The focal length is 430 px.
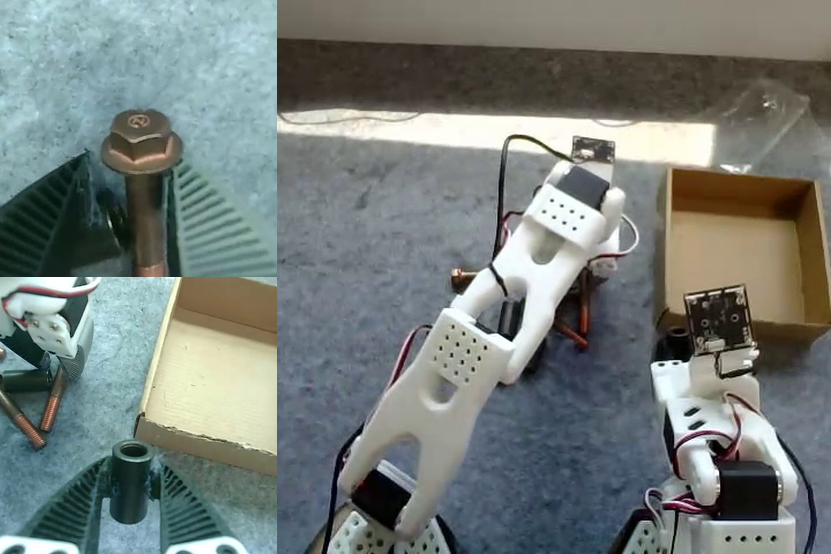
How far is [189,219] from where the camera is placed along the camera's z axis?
0.099 meters

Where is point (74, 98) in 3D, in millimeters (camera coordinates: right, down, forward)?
(-17, -11, 112)

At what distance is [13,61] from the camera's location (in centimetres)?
10.7

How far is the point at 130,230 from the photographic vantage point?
12.0cm

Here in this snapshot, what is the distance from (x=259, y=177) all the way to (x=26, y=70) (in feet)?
0.228

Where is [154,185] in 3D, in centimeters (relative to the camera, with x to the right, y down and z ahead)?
(0.4, 1.2, 10.9)

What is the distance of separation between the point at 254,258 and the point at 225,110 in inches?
1.61

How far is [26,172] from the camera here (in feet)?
0.403

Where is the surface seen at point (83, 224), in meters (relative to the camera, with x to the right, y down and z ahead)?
(-0.015, 0.023, 0.120)

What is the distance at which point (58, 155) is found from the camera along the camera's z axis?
0.120 m

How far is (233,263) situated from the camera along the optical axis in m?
0.087

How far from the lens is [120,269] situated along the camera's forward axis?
0.141 m

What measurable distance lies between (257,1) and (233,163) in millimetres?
44

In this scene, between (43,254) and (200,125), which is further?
(200,125)

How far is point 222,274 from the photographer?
0.278ft

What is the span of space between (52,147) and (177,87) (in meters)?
0.038

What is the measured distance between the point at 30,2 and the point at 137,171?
0.157 feet

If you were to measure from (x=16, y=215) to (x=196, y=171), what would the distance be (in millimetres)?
47

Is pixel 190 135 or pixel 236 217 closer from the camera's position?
pixel 236 217

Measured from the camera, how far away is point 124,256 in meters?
0.138

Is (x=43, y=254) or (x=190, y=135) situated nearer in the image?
(x=43, y=254)
